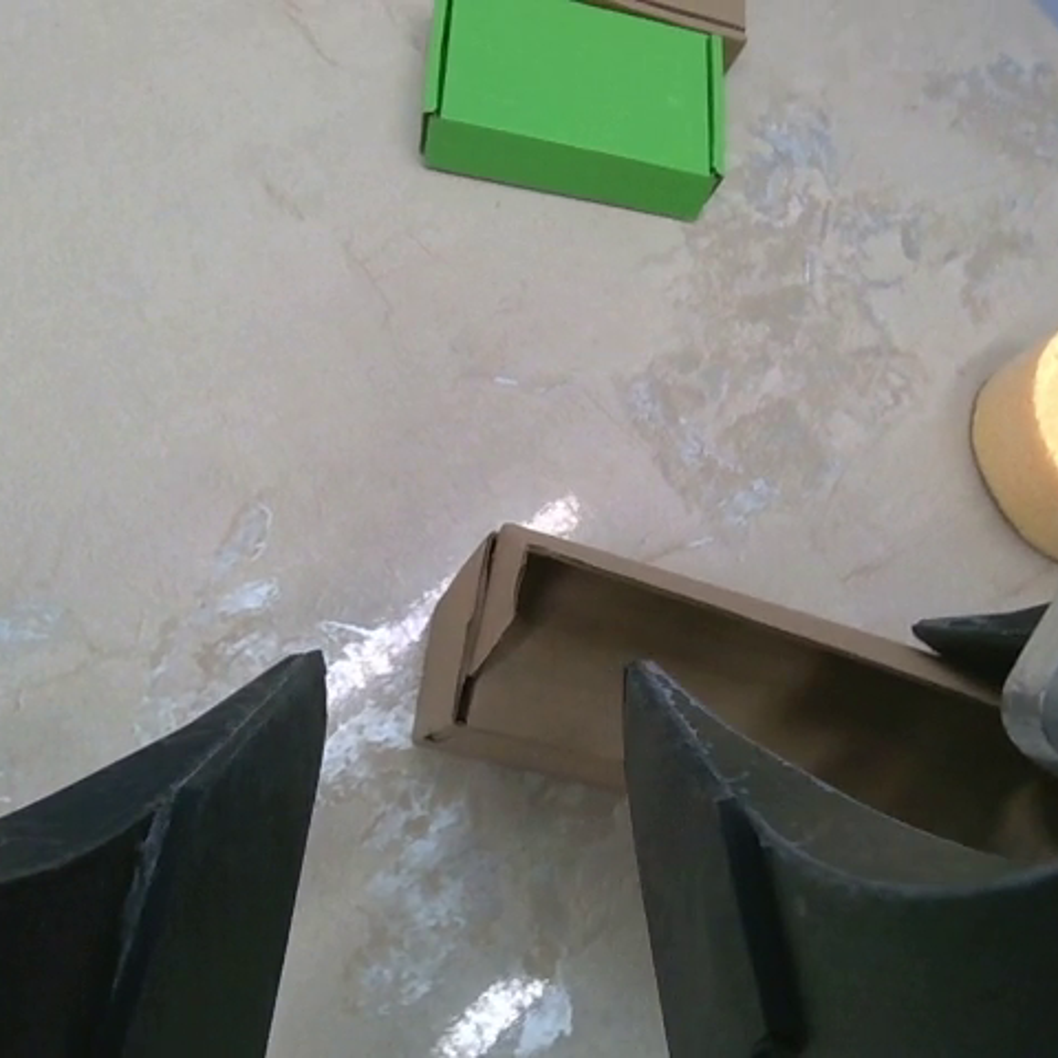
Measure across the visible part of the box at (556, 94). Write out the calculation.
True size: about 12.8 cm
Edges: (428, 69), (722, 128)
Size in the image = sqrt((722 - 428)^2 + (128 - 69)^2) = 300 px
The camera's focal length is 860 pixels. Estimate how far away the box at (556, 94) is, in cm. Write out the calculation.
Depth = focal length * true size / size in the image = 860 * 12.8 / 300 = 36.7 cm
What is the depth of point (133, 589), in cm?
28.5
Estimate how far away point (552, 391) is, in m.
0.34
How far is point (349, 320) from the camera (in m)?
0.33
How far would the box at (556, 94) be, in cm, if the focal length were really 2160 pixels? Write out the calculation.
Depth = focal length * true size / size in the image = 2160 * 12.8 / 300 = 92.2 cm
